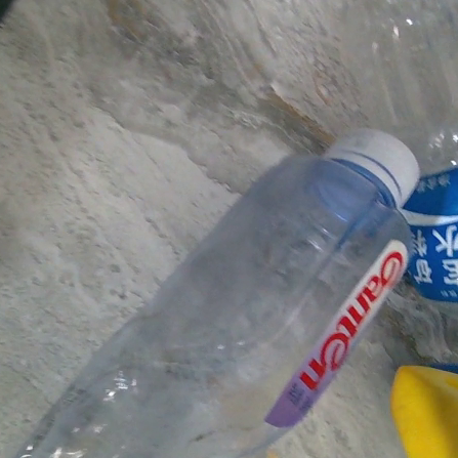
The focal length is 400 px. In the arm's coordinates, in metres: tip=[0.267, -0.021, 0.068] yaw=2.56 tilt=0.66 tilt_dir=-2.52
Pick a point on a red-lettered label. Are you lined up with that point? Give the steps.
Red-lettered label: pixel (317, 372)
Spot straight below the gripper: (148, 361)
Offset right in the picture ~ 0.035 m
Offset up in the picture ~ 0.003 m
Picture right, in the arm's axes = (cos(yaw), sin(yaw)) = (cos(2.56), sin(2.56)) = (-0.836, 0.549)
Picture up, in the arm's axes = (-sin(yaw), cos(yaw)) = (-0.549, -0.836)
Move = offset right * picture right + offset up * picture up = 0.035 * (-0.836, 0.549) + 0.003 * (-0.549, -0.836) = (-0.031, 0.017) m
New position = tip + move = (0.267, -0.021) + (-0.031, 0.017) = (0.236, -0.004) m
Distance to move = sqrt((-0.031)**2 + 0.017**2) = 0.035 m
Lined up (within 0.02 m)? 0.035 >= 0.02, so no
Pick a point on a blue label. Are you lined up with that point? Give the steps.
Blue label: pixel (454, 211)
Spot straight below the gripper: (148, 361)
Offset right in the picture ~ 0.093 m
Offset up in the picture ~ 0.050 m
Picture right, in the arm's axes = (cos(yaw), sin(yaw)) = (cos(2.56), sin(2.56)) = (-0.836, 0.549)
Picture up, in the arm's axes = (-sin(yaw), cos(yaw)) = (-0.549, -0.836)
Move = offset right * picture right + offset up * picture up = 0.093 * (-0.836, 0.549) + 0.050 * (-0.549, -0.836) = (-0.105, 0.009) m
New position = tip + move = (0.267, -0.021) + (-0.105, 0.009) = (0.162, -0.012) m
Distance to move = sqrt((-0.105)**2 + 0.009**2) = 0.105 m
Lined up (within 0.02 m)? 0.105 >= 0.02, so no
